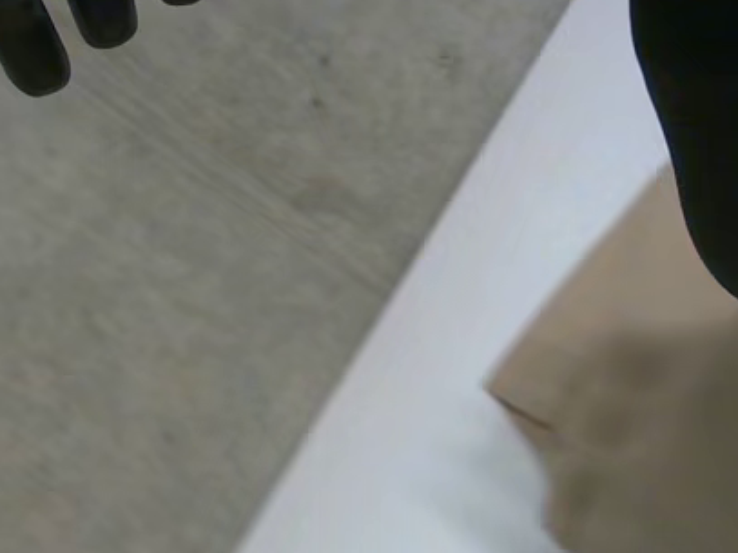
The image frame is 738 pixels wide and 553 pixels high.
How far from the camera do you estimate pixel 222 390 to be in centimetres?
59.6

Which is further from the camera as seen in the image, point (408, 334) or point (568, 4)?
point (568, 4)

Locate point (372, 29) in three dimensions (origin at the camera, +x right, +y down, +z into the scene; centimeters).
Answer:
(0.3, -22.7, 64.4)

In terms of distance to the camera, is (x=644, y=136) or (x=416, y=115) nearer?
(x=644, y=136)

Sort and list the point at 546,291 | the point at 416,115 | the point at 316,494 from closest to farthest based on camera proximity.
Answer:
the point at 546,291
the point at 316,494
the point at 416,115

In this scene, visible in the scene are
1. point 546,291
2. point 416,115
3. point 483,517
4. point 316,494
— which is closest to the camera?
point 483,517

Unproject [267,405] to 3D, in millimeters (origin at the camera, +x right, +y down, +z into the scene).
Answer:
(-87, 109, 610)

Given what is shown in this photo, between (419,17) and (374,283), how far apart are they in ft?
0.832

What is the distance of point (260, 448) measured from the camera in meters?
0.607

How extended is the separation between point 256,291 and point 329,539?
224 millimetres

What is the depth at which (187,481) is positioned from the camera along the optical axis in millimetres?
586

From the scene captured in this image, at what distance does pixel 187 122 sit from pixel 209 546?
35.5 cm

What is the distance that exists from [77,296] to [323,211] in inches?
8.65

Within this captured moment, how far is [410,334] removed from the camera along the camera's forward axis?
21.88 inches

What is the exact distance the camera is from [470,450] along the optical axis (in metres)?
0.385

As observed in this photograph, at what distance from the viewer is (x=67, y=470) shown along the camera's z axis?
55.4 centimetres

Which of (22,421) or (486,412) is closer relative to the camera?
(486,412)

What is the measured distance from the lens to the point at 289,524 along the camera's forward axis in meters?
0.537

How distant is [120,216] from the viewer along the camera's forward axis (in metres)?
0.569

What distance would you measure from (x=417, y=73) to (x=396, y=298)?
210 millimetres

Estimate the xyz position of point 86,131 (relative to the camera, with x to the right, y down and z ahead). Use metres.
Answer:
(-0.231, -0.119, 0.559)

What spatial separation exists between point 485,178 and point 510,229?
0.121 metres

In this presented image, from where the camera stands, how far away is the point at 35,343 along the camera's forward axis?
546 mm
